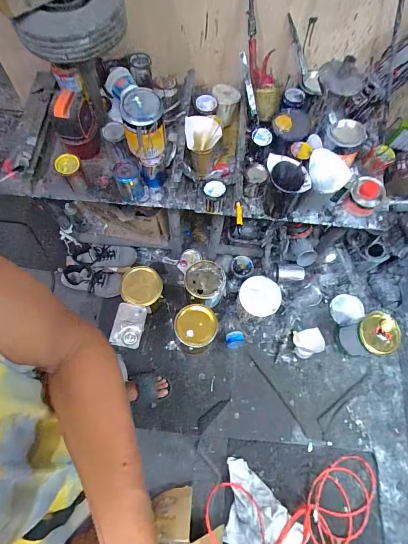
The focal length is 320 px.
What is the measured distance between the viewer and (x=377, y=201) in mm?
945

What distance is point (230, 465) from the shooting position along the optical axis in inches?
46.52

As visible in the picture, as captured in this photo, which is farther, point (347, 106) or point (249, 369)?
point (249, 369)

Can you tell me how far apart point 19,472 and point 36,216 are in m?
1.126

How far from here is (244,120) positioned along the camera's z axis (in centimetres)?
101.7

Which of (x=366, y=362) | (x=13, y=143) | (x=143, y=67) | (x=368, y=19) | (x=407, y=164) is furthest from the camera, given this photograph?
(x=13, y=143)

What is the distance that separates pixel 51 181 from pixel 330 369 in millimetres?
1265

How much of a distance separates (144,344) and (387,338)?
3.090ft

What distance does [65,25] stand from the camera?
0.671 m

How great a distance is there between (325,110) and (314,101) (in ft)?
0.413

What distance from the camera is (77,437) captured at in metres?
0.319

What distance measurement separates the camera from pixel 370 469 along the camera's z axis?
1213mm

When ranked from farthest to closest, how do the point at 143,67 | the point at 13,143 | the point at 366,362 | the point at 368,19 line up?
the point at 13,143, the point at 366,362, the point at 143,67, the point at 368,19

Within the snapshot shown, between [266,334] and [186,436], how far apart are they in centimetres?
51.8

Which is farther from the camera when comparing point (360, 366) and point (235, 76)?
point (360, 366)

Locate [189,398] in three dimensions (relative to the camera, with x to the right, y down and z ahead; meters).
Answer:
(-0.060, 0.509, 1.288)

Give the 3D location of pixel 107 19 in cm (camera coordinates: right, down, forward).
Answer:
(-20.2, -52.9, 67.4)

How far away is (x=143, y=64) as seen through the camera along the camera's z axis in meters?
1.053

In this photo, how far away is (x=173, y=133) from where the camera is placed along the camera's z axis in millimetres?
1044

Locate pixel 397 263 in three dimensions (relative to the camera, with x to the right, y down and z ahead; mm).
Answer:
(830, -36, 1377)

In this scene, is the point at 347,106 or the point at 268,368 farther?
the point at 268,368

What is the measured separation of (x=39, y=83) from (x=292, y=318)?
128.9cm

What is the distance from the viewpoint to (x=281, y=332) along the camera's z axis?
1.374m
